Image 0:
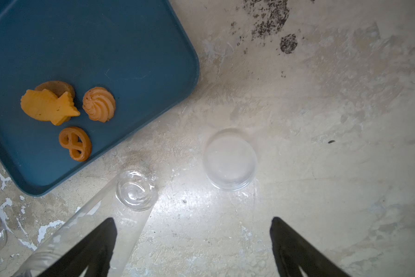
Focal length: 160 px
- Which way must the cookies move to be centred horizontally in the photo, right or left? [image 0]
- Right
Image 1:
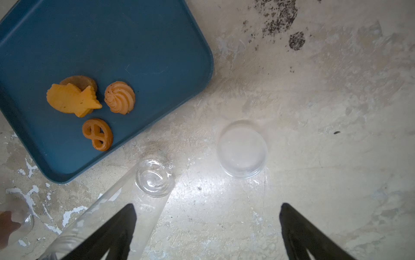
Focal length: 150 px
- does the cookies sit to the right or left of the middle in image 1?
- Left
